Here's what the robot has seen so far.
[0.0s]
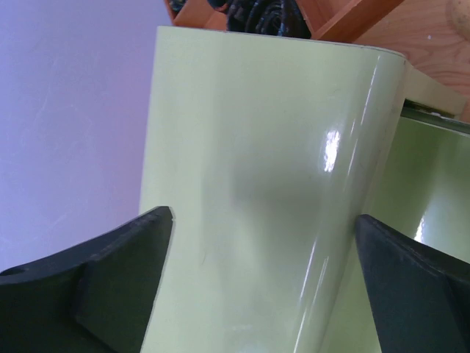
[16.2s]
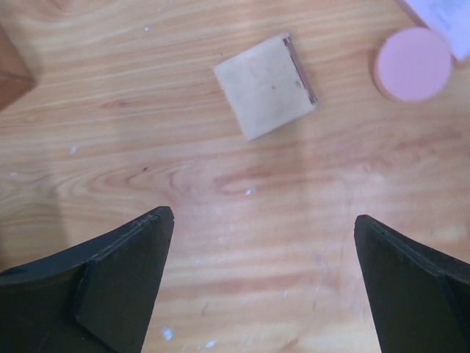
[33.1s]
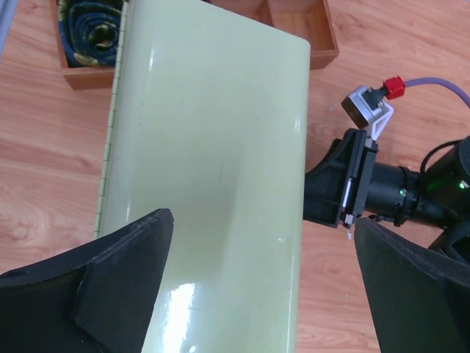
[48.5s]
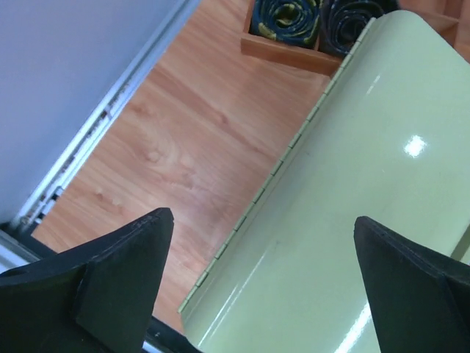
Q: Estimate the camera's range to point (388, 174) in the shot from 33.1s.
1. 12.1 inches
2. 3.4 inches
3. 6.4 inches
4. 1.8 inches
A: 1
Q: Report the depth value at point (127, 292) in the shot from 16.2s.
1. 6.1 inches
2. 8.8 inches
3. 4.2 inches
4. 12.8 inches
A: 3
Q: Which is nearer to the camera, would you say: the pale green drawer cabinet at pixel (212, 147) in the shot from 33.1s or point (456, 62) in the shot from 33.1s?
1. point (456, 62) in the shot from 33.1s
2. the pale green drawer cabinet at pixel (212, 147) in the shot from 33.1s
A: 2
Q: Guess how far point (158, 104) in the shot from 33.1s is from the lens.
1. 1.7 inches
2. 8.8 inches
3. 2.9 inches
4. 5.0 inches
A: 2
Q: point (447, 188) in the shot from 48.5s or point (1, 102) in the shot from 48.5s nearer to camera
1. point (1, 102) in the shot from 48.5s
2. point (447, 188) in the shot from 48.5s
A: 2
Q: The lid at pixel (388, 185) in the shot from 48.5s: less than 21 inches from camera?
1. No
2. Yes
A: 2
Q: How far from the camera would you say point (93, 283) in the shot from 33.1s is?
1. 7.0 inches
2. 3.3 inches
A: 2
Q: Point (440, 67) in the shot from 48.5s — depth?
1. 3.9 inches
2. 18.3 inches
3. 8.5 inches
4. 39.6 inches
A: 3
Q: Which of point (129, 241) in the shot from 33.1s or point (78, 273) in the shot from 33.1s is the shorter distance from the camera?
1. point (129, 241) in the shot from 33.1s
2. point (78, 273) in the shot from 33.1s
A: 2
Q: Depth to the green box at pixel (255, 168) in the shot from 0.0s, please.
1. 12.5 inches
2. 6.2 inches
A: 2
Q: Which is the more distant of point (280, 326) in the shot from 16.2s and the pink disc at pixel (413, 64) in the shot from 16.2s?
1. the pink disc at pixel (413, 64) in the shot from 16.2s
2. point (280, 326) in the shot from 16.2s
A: 2
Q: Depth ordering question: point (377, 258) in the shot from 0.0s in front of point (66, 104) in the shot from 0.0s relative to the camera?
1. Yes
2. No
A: 1
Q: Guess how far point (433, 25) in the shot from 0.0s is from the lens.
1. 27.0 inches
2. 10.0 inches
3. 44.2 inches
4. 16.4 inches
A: 2
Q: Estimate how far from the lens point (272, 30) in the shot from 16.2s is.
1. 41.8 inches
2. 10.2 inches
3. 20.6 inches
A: 2
